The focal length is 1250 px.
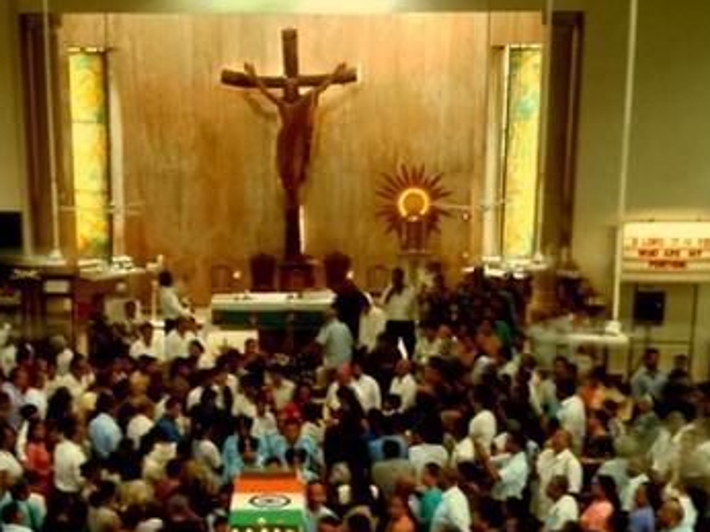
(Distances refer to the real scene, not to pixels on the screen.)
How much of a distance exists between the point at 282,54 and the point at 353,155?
176 centimetres

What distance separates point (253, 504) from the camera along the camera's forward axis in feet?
24.9

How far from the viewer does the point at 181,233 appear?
1820cm

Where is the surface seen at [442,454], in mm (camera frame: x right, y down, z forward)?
(620, 1343, 8889)

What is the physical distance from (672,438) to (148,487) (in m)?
4.03

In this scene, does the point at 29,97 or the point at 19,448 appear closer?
the point at 19,448

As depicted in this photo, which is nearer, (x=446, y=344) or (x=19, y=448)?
(x=19, y=448)

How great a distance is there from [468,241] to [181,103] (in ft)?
15.1

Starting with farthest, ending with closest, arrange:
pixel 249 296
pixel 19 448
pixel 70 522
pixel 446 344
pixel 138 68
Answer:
pixel 138 68, pixel 249 296, pixel 446 344, pixel 19 448, pixel 70 522

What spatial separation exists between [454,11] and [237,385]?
6.54m

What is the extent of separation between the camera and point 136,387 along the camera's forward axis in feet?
33.1

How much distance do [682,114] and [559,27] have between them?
1.82 m

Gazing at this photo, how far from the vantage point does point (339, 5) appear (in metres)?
15.3

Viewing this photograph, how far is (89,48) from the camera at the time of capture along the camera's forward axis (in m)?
17.4

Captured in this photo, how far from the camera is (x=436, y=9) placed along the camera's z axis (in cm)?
1526

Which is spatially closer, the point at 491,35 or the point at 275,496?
the point at 275,496

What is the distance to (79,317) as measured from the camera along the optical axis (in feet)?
47.8

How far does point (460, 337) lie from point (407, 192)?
245 inches

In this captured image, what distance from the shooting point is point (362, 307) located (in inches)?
528

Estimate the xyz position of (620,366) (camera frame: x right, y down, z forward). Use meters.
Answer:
(3.21, 1.22, 15.24)

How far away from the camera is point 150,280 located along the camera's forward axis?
692 inches

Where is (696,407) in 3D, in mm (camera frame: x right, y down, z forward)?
(2724, 1132, 10077)

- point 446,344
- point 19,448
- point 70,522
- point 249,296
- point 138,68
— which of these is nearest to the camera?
point 70,522
